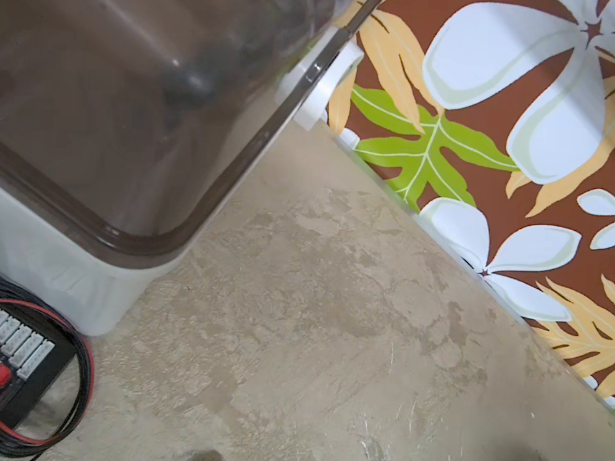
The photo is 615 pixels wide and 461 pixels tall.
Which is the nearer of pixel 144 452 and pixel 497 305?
pixel 144 452

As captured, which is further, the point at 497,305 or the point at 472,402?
the point at 497,305

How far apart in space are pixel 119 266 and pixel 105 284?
30 mm

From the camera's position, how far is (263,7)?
116mm

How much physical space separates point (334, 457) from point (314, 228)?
18.4 cm

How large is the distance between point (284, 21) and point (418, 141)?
371 mm

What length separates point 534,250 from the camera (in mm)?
486

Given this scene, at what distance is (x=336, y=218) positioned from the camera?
0.411 meters

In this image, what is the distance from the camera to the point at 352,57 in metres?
0.237

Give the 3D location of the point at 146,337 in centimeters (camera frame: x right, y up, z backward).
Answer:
(-10.6, -6.6, -26.8)

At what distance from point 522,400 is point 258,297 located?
32.5 cm

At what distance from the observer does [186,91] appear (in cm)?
10.0

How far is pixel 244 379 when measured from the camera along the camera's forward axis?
0.953ft

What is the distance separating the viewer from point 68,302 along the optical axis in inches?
8.06

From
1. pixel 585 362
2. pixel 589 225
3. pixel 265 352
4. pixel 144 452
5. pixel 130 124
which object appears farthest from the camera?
pixel 585 362

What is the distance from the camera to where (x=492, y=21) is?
14.72 inches

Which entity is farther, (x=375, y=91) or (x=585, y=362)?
(x=585, y=362)

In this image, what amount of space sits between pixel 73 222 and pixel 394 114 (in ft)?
1.262

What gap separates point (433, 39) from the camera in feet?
1.320

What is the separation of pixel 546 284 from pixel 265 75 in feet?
1.657

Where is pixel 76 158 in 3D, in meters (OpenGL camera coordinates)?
(-0.069, 0.020, -0.125)

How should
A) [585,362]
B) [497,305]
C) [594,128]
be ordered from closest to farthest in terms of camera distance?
[594,128]
[497,305]
[585,362]

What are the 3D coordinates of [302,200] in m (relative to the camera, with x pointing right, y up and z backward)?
(-0.004, 0.025, -0.396)
